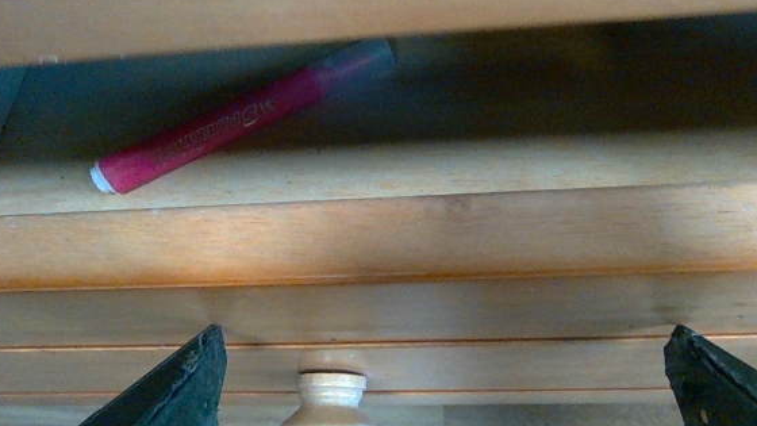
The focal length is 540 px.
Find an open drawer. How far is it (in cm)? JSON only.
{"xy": [391, 231], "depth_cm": 8.2}
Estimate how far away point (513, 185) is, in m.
0.189
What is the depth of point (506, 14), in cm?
8.2
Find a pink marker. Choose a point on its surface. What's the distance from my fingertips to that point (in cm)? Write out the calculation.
Where the fingertips would meet: pixel (433, 339), depth ≈ 10.0 cm
Pink marker: pixel (235, 116), depth ≈ 21.0 cm
Forward = object depth - fingertip depth = 21.0 - 10.0 = 11.0 cm
Right of the fingertips ≈ -6.9 cm
Down from the fingertips ≈ -6.2 cm
Straight-line distance = √(forward² + right² + down²) = √(11.0² + (-6.9)² + (-6.2)²) = 14.4 cm
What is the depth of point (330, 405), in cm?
11.4
